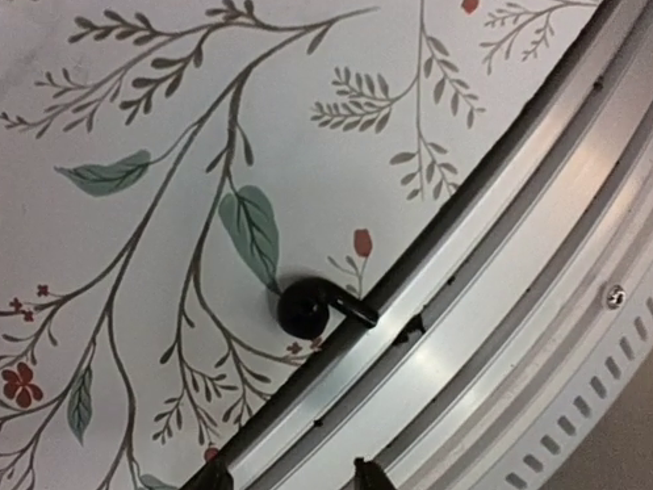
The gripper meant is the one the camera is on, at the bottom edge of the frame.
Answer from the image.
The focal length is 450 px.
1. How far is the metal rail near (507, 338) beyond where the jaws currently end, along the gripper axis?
5.9 cm.
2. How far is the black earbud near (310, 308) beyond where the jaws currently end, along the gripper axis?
4.7 cm.
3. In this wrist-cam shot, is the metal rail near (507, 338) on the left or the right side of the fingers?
Right.
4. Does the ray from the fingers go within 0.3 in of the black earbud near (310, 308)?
No.
